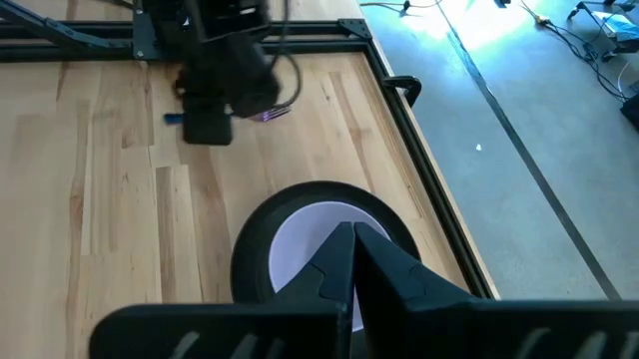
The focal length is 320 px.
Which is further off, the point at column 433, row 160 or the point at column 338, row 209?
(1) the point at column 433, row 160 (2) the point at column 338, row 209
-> 1
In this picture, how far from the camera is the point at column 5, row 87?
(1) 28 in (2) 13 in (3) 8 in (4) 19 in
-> 4
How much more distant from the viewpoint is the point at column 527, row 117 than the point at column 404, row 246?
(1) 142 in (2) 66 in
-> 2
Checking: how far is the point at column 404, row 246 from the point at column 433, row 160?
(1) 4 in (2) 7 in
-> 2
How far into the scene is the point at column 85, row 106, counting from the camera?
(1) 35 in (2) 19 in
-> 2
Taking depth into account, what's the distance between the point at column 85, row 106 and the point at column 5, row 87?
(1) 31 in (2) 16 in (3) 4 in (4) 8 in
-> 3
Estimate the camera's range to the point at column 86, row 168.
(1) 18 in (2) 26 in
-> 1
